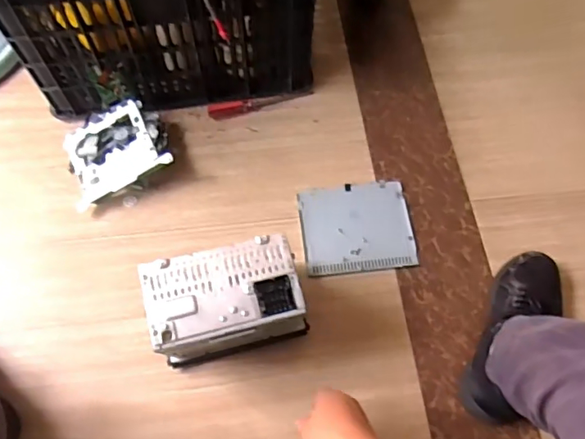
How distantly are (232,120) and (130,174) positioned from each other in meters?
0.219

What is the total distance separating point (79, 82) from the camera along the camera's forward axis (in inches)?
36.26

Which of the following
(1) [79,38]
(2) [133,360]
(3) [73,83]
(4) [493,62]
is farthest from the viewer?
(4) [493,62]

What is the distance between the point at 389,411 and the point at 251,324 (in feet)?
0.881

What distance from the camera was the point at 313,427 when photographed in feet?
1.812

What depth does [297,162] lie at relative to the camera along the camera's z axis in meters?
0.926

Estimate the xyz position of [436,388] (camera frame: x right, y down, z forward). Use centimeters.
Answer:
(20.6, 24.3, 74.2)

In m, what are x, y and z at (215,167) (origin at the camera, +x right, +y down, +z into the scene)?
(-0.138, -0.094, 0.935)

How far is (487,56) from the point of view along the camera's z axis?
1031 mm

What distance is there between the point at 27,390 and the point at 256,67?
639mm

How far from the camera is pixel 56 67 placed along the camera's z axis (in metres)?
0.883

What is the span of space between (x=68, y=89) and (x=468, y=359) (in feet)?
2.663

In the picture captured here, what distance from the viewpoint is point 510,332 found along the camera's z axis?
2.115 ft

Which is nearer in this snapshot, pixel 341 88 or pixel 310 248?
pixel 310 248

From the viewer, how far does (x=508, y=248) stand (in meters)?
0.842

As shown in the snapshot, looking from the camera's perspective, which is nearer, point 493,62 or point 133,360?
point 133,360

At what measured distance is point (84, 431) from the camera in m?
0.704

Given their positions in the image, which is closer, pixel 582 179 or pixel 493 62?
pixel 582 179

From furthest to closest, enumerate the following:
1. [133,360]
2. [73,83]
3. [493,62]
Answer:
[493,62], [73,83], [133,360]

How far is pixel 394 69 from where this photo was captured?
103.2 centimetres

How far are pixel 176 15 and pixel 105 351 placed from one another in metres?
0.523

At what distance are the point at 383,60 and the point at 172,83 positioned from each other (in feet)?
1.385

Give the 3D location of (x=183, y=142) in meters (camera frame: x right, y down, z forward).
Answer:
(-0.200, -0.141, 0.955)
